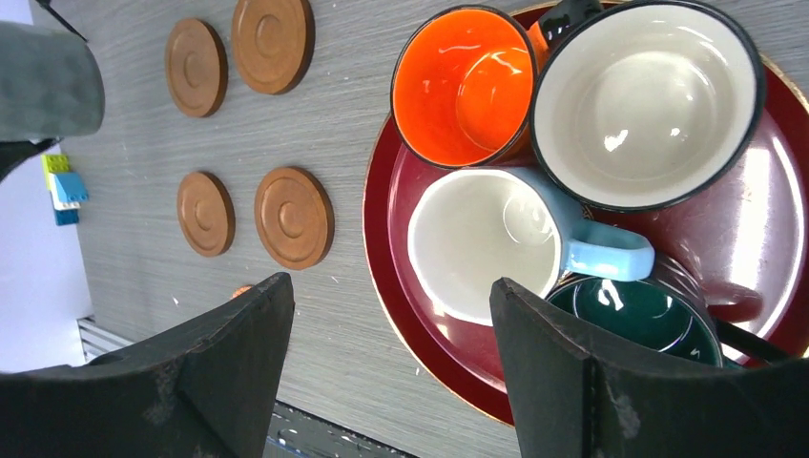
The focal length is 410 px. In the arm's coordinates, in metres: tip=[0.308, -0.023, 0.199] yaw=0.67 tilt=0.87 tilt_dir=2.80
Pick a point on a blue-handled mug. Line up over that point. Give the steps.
Blue-handled mug: at (498, 224)
Spot straight below the gripper: (521, 224)
Offset right in the image ≈ -0.011 m
Offset up in the image ≈ 0.002 m
Image right, in the arm's axes = (cos(yaw), sin(yaw)) = (cos(0.67), sin(0.67)) = (0.784, 0.621)
Image up, in the arm's axes = (-sin(yaw), cos(yaw)) = (-0.621, 0.784)
Move = offset right * image right + offset up * image up = -0.011 * (0.784, 0.621) + 0.002 * (-0.621, 0.784) = (-0.010, -0.005) m
Goal = tip + move = (0.308, -0.023) + (-0.010, -0.005) = (0.298, -0.028) m
Length of the move = sqrt((-0.010)^2 + (-0.005)^2) = 0.011 m
Already lined up (within 0.02 m)? 0.011 < 0.02, so yes
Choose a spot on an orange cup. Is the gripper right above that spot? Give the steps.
Orange cup: at (467, 66)
Spot straight below the gripper: (521, 224)
Offset right in the image ≈ -0.041 m
Offset up in the image ≈ 0.111 m
Image right, in the arm's axes = (cos(yaw), sin(yaw)) = (cos(0.67), sin(0.67)) = (0.784, 0.621)
Image up, in the arm's axes = (-sin(yaw), cos(yaw)) = (-0.621, 0.784)
Move = offset right * image right + offset up * image up = -0.041 * (0.784, 0.621) + 0.111 * (-0.621, 0.784) = (-0.101, 0.062) m
Goal = tip + move = (0.308, -0.023) + (-0.101, 0.062) = (0.207, 0.039) m
Length of the move = sqrt((-0.101)^2 + 0.062^2) = 0.119 m
Lined up (within 0.02 m)? 0.119 >= 0.02, so no
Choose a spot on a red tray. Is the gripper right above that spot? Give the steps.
Red tray: at (732, 233)
Spot straight below the gripper: (521, 224)
Offset right in the image ≈ 0.121 m
Offset up in the image ≈ 0.003 m
Image right, in the arm's axes = (cos(yaw), sin(yaw)) = (cos(0.67), sin(0.67)) = (0.784, 0.621)
Image up, in the arm's axes = (-sin(yaw), cos(yaw)) = (-0.621, 0.784)
Move = offset right * image right + offset up * image up = 0.121 * (0.784, 0.621) + 0.003 * (-0.621, 0.784) = (0.093, 0.077) m
Goal = tip + move = (0.308, -0.023) + (0.093, 0.077) = (0.401, 0.054) m
Length of the move = sqrt(0.093^2 + 0.077^2) = 0.121 m
Lined up (within 0.02 m)? 0.121 >= 0.02, so no
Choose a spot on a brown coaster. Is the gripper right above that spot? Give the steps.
Brown coaster: at (293, 210)
Spot straight below the gripper: (521, 224)
Offset right in the image ≈ -0.243 m
Offset up in the image ≈ -0.006 m, ignoring height (the point only appears above the landing spot because of the viewpoint)
Image right, in the arm's axes = (cos(yaw), sin(yaw)) = (cos(0.67), sin(0.67)) = (0.784, 0.621)
Image up, in the arm's axes = (-sin(yaw), cos(yaw)) = (-0.621, 0.784)
Move = offset right * image right + offset up * image up = -0.243 * (0.784, 0.621) + (-0.006) * (-0.621, 0.784) = (-0.187, -0.156) m
Goal = tip + move = (0.308, -0.023) + (-0.187, -0.156) = (0.121, -0.179) m
Length of the move = sqrt((-0.187)^2 + (-0.156)^2) = 0.244 m
Lined up (within 0.02 m)? 0.244 >= 0.02, so no
